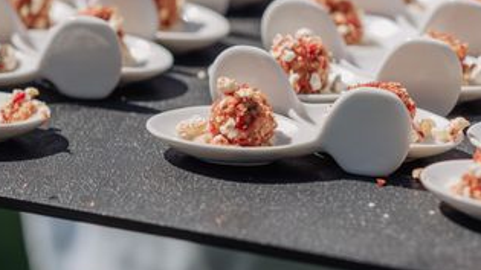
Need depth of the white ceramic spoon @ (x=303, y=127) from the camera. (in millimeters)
It's roughly 947 mm from the lens.

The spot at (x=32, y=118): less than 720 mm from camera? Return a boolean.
False

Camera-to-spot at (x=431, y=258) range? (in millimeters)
It's roughly 841 mm from the lens.

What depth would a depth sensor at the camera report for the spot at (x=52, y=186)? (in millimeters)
903 mm or so.

